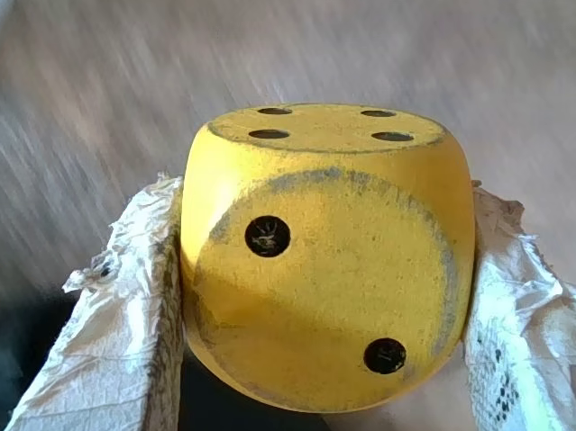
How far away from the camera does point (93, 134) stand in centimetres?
44.8

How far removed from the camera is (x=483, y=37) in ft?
1.266

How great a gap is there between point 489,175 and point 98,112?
297mm

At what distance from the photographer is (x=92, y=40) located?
40.9 centimetres

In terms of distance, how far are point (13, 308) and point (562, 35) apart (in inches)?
20.66

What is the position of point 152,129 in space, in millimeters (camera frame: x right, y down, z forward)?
(-104, -65, 442)

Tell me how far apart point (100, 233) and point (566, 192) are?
0.377 meters

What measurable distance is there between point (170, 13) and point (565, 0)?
25.4cm

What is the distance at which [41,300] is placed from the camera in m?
0.549

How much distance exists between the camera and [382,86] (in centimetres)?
40.9

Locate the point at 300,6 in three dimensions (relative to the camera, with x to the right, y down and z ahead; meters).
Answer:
(0.008, -0.137, 0.386)

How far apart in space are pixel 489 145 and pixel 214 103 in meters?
0.202

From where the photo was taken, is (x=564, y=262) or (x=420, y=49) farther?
(x=564, y=262)

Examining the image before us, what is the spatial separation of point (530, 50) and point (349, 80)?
11.9 centimetres

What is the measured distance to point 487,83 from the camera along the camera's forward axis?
401 millimetres

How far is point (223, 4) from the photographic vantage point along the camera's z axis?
389 millimetres

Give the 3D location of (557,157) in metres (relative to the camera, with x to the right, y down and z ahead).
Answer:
(0.194, -0.042, 0.425)

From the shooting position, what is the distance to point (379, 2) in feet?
1.246

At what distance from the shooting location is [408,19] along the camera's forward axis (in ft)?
1.259
